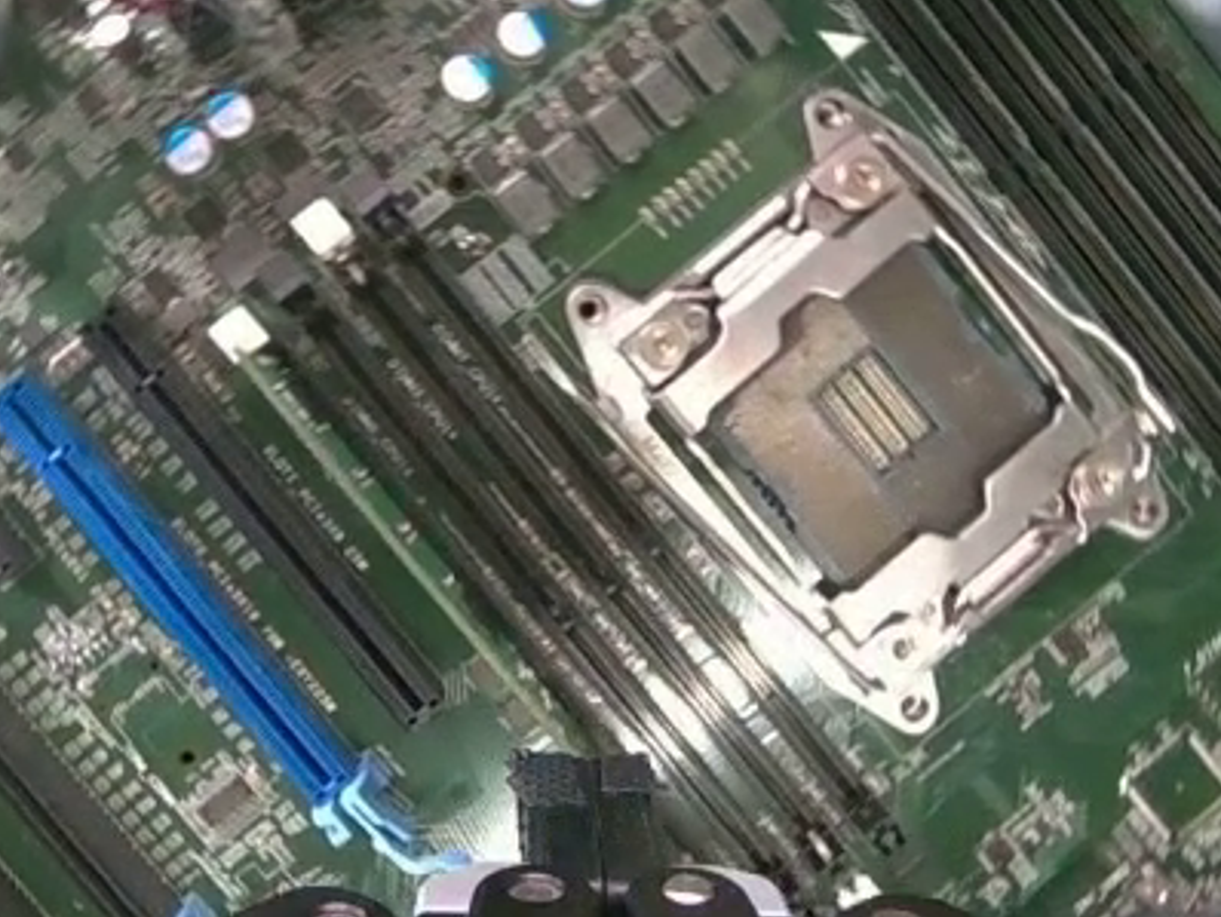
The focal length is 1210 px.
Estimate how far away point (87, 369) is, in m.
0.216
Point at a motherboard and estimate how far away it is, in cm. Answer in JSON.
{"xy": [639, 265], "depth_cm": 22.0}
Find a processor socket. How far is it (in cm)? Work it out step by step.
Pixel: (857, 394)
Opposite edges: (730, 233), (1032, 585)
Apparent span = √((1032 - 730)² + (585 - 233)²) = 464 px
Real span ≈ 8.4 cm
Depth = focal length × real span / apparent span = 1210 × 8.4 / 464 = 21.9 cm
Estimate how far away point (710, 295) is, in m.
0.216
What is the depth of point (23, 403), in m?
0.205
